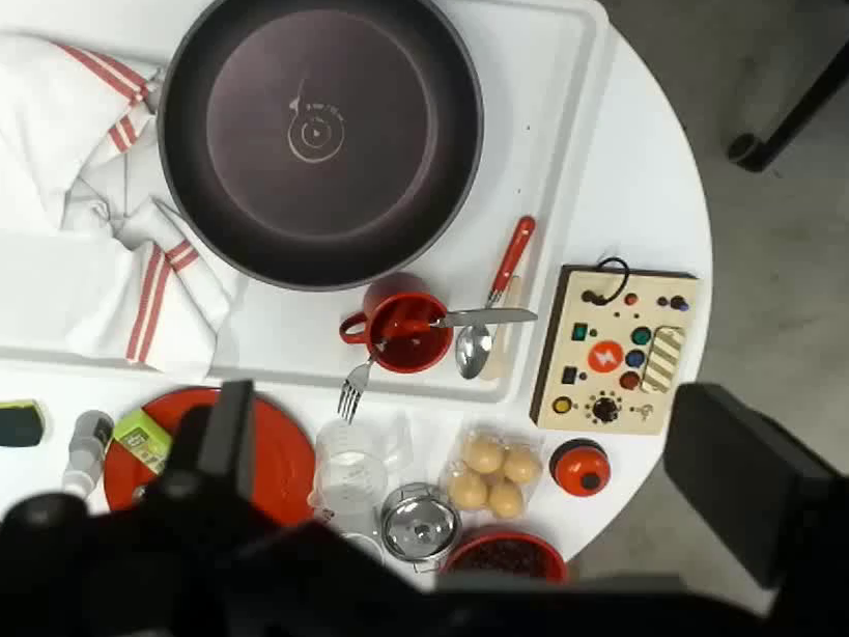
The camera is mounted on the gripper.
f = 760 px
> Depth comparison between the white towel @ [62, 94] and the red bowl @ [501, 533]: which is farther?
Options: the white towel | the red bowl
the red bowl
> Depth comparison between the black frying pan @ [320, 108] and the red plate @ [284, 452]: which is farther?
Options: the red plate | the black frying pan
the red plate
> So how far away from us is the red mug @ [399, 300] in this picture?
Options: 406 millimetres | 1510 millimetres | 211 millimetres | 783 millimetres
783 millimetres
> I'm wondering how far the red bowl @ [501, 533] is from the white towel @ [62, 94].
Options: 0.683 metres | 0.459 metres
0.683 metres
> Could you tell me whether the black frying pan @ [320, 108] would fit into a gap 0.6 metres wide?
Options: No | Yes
Yes
